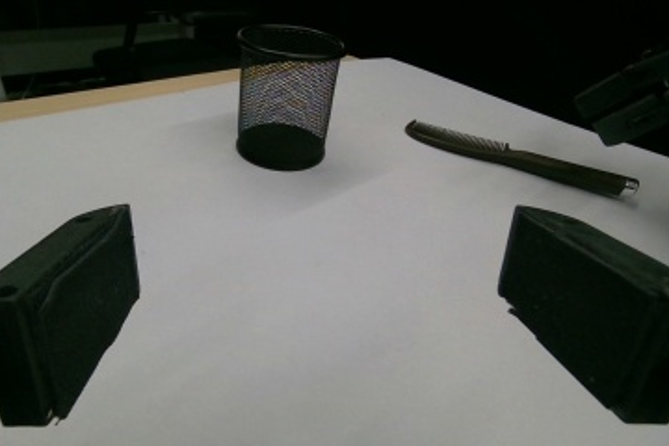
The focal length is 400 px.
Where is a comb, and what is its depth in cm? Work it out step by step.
Location: (519, 157)
Edge pixels: (405, 128), (636, 192)
Size in pixels = √((636 − 405)² + (192 − 128)²) = 240 px
Real size ≈ 23.4 cm
Distance from the camera = focal length × real size ÷ size in pixels = 400 × 23.4 ÷ 240 = 39.0 cm
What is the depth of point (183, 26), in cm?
168.0
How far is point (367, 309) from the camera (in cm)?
23.6
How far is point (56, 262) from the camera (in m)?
0.066
